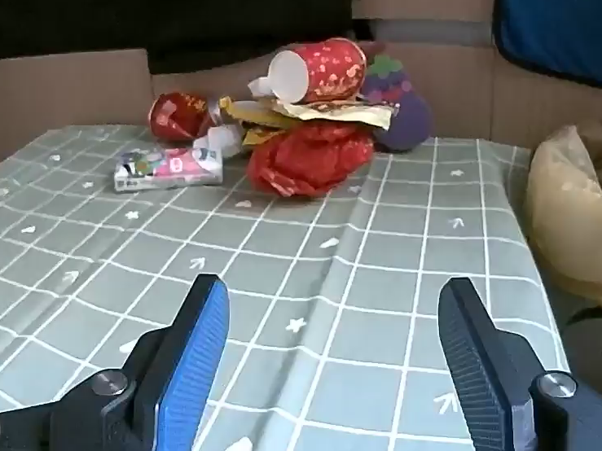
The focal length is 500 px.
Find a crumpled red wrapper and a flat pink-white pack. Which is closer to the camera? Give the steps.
Crumpled red wrapper: at (309, 160), depth ~ 43.3 cm
Flat pink-white pack: at (169, 168), depth ~ 47.8 cm
Compare the depths: 43.3 < 47.8
Closer: crumpled red wrapper
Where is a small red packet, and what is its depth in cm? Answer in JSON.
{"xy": [179, 116], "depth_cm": 58.3}
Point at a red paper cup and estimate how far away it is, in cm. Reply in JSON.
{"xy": [322, 71], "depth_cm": 46.8}
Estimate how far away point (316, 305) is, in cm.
31.9
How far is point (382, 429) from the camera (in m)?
0.226
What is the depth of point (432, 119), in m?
0.550
